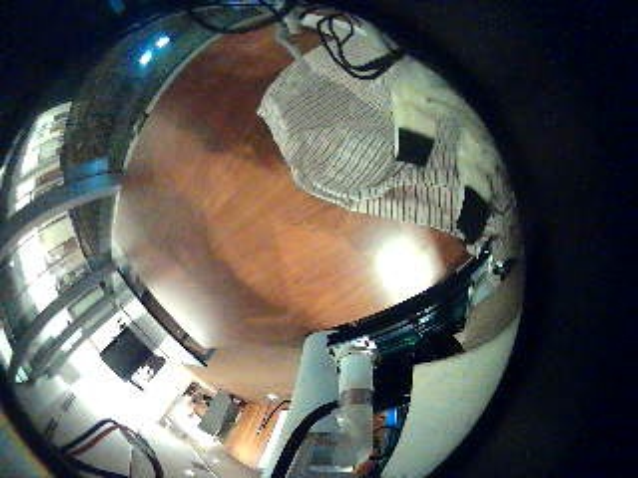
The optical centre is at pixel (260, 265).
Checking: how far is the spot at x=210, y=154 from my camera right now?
Roughly 0.20 m.

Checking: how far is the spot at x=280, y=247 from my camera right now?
Roughly 0.24 m.

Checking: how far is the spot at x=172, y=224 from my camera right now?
Roughly 0.30 m.

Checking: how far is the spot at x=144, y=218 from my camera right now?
Roughly 0.33 m.

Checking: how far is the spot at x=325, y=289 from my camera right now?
Roughly 0.24 m.

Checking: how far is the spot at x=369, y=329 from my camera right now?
Roughly 0.32 m.

